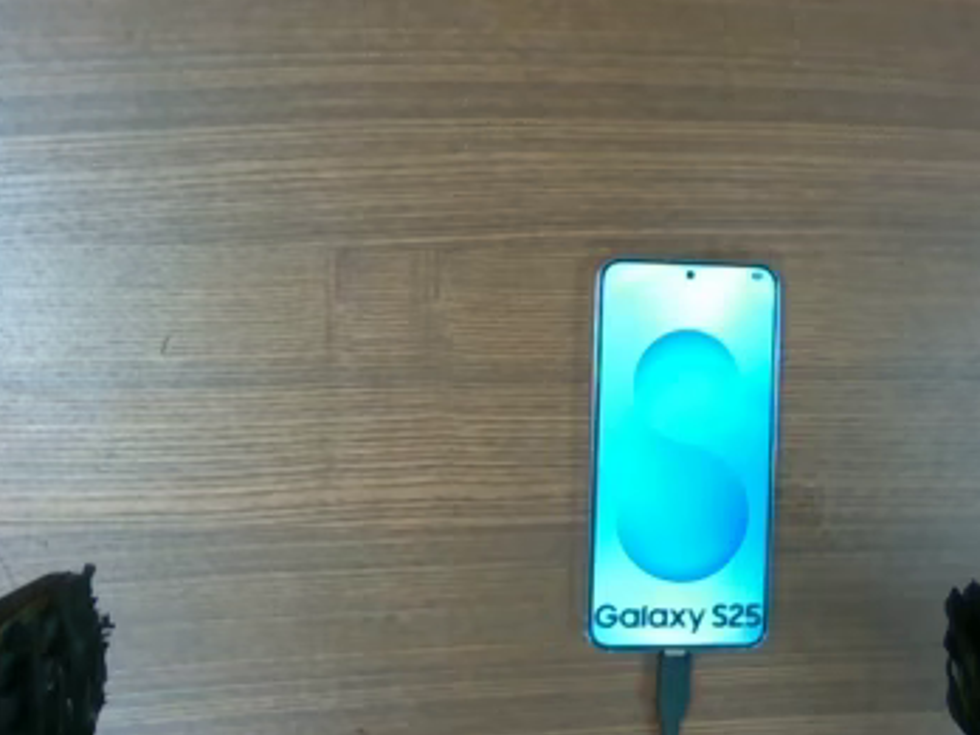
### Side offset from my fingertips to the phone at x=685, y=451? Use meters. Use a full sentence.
To line the gripper up with the phone at x=685, y=451, it needs to move 0.053 meters to the right.

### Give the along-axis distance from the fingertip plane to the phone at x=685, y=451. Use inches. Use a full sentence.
In the gripper's forward direction, the gap from the tips to the phone at x=685, y=451 measures 8.5 inches.

